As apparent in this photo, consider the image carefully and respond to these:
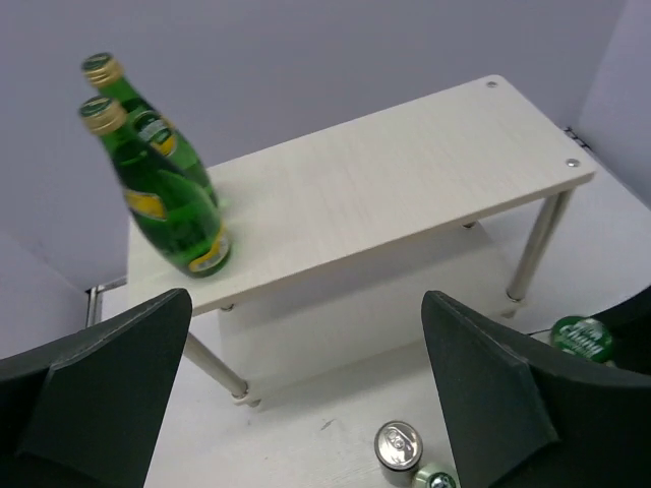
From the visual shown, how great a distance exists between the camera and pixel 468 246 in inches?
27.82

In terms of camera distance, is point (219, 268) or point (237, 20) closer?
point (219, 268)

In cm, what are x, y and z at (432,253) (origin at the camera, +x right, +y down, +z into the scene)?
(19.9, 0.7, 71.0)

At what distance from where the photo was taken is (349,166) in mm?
464

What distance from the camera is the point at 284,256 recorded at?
1.329ft

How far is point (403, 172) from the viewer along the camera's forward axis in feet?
1.46

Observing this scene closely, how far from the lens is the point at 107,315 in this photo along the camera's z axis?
0.84m

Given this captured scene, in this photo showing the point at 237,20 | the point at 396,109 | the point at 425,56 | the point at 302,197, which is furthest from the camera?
the point at 425,56

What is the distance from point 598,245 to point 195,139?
29.78 inches

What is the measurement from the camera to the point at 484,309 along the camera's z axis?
24.96 inches

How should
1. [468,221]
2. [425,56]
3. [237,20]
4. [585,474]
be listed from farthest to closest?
[425,56], [237,20], [468,221], [585,474]

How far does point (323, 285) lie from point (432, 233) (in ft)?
1.10

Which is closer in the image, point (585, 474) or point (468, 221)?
point (585, 474)

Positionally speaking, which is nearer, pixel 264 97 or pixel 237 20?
pixel 237 20

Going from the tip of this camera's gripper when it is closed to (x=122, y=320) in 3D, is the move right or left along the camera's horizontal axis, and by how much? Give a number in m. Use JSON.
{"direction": "left", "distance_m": 0.049}

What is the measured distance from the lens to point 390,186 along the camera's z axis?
1.427 ft

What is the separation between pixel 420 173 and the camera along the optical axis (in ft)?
1.44

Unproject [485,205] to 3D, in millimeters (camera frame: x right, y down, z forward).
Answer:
(166, -44, 400)

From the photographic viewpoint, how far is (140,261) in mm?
433

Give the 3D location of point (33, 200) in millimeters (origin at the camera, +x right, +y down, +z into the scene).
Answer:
(-504, -86, 687)

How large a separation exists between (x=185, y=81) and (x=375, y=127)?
1.010 feet

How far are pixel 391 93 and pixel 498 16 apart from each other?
206 mm

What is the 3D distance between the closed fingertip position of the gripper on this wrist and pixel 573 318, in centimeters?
20.7

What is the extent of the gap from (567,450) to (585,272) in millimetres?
778

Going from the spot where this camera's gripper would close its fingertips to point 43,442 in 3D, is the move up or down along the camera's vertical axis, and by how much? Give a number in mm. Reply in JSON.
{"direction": "down", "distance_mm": 18}

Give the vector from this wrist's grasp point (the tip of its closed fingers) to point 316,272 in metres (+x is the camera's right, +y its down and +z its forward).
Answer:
(0.001, 0.006, 0.252)

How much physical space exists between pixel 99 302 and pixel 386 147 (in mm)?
733
